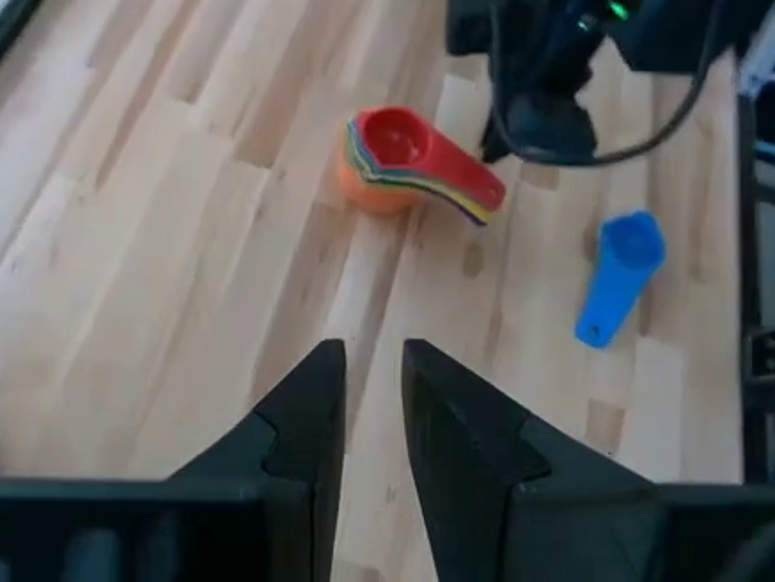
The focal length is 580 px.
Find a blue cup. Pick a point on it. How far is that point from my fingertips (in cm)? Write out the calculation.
Where the fingertips would meet: at (381, 367), depth ≈ 11.0 cm
Blue cup: at (634, 251), depth ≈ 51.6 cm
Forward = object depth − fingertip depth = 51.6 − 11.0 = 40.6 cm
Right of the fingertips ≈ 26.6 cm
Down from the fingertips ≈ -3.4 cm
Total distance = √(forward² + right² + down²) = √(40.6² + 26.6² + (-3.4)²) = 48.7 cm
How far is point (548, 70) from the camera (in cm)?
39.1
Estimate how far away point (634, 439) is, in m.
0.469
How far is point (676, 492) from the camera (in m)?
0.036
